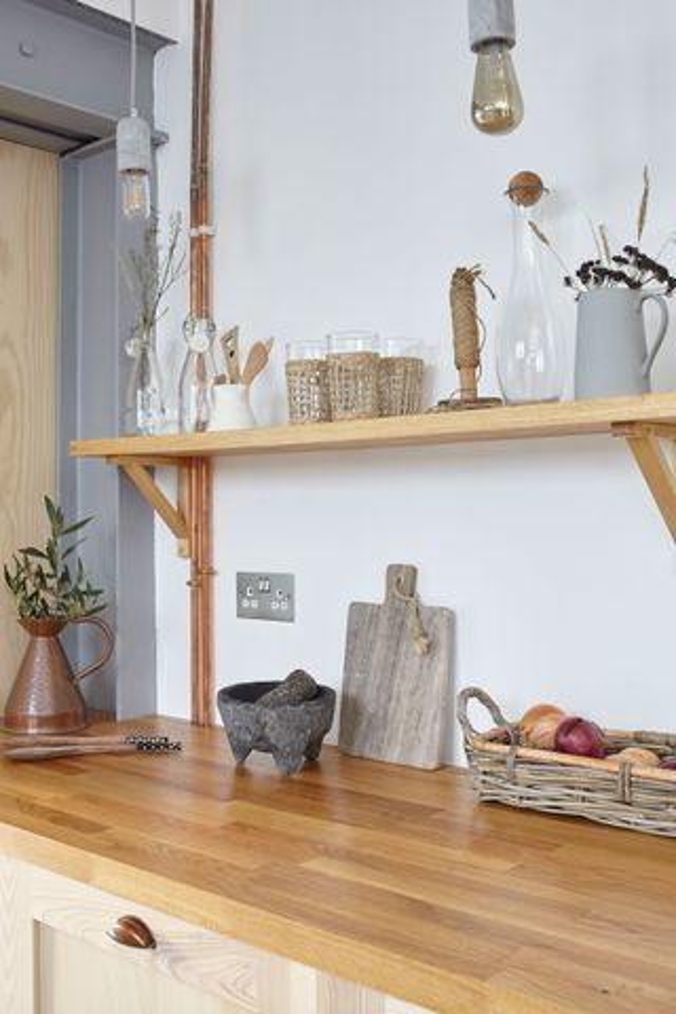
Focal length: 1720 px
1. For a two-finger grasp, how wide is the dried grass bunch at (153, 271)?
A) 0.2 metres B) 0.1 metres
B)
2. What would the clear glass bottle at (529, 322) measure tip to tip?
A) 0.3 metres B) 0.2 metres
A)
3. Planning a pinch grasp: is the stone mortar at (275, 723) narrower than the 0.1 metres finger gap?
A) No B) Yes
A)
